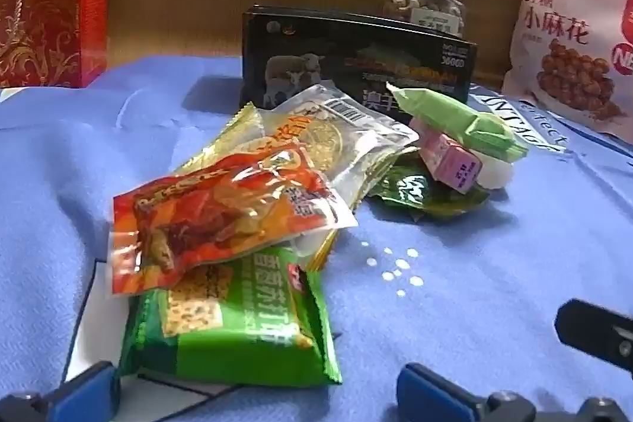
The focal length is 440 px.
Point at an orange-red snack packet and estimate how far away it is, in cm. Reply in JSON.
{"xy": [241, 204], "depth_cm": 16.8}
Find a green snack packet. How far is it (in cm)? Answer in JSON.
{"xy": [248, 319], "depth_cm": 15.1}
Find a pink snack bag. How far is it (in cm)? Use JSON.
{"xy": [584, 28], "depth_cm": 38.5}
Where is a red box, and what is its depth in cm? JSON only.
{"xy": [60, 44], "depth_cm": 37.5}
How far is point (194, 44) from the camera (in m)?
0.51
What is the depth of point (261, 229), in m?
0.16
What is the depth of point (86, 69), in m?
0.41
